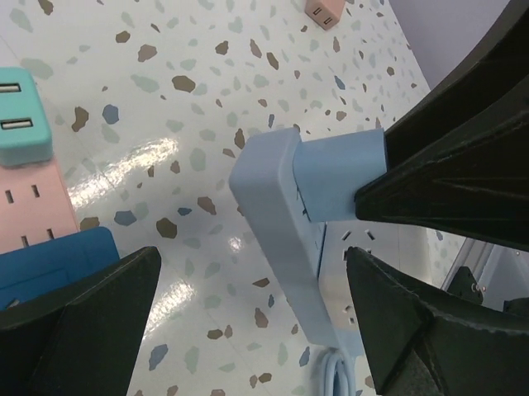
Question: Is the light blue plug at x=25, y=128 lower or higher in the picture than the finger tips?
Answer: The light blue plug at x=25, y=128 is higher in the picture.

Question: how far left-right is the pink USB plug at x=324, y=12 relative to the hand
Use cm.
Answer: Approximately 8 centimetres right.

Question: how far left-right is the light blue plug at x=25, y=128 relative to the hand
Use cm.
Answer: Approximately 11 centimetres left.

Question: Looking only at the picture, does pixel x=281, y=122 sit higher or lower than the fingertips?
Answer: In the picture, pixel x=281, y=122 appears higher than the fingertips.

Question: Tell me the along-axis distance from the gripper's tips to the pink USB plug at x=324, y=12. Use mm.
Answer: Close to 343 millimetres.

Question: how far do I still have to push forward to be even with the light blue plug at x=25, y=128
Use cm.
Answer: The light blue plug at x=25, y=128: 5 centimetres.

